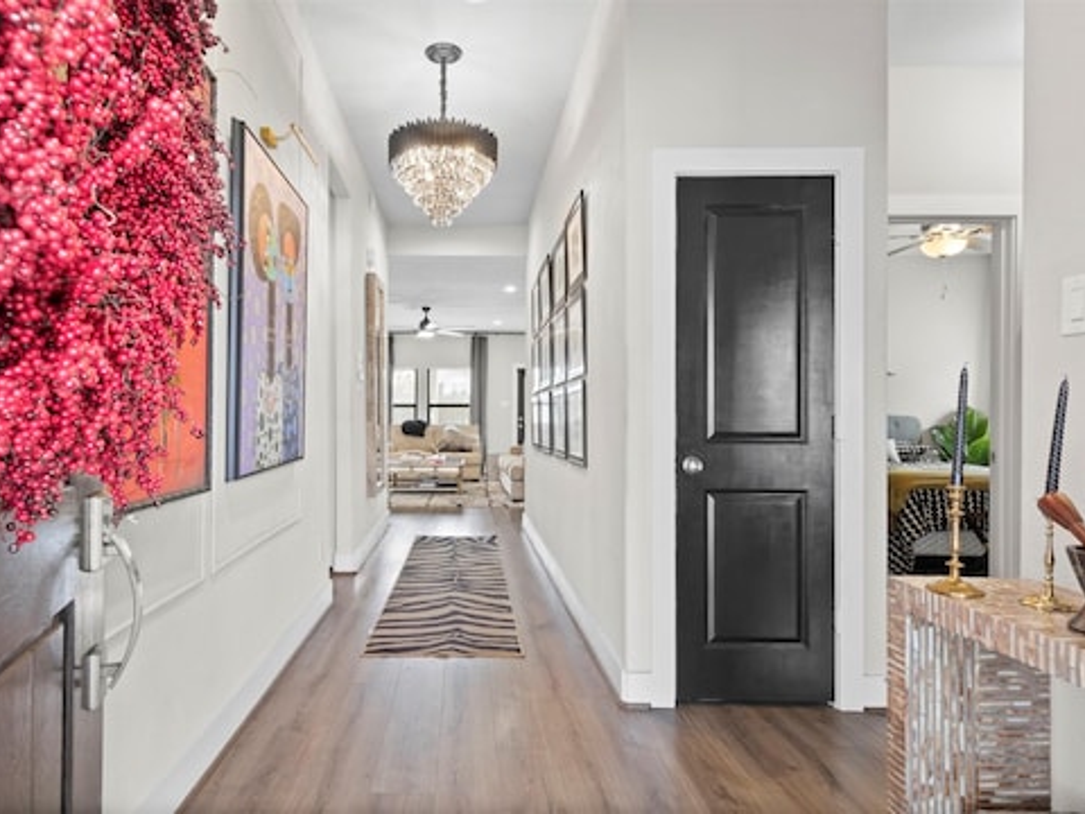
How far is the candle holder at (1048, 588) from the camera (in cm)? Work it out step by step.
Edge pixels: (1047, 521), (1063, 612)
Actual span ~ 18.2 cm
Span in pixels = sqrt((1063 - 1047)**2 + (612 - 521)**2) = 92 px
Focal length ~ 730 px
Distance = focal length * actual span / span in pixels = 730 * 18.2 / 92 = 144.4 cm
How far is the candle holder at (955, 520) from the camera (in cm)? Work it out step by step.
Edge pixels: (950, 483), (972, 598)
Actual span ~ 26.1 cm
Span in pixels = sqrt((972 - 950)**2 + (598 - 483)**2) = 117 px
Distance = focal length * actual span / span in pixels = 730 * 26.1 / 117 = 162.8 cm
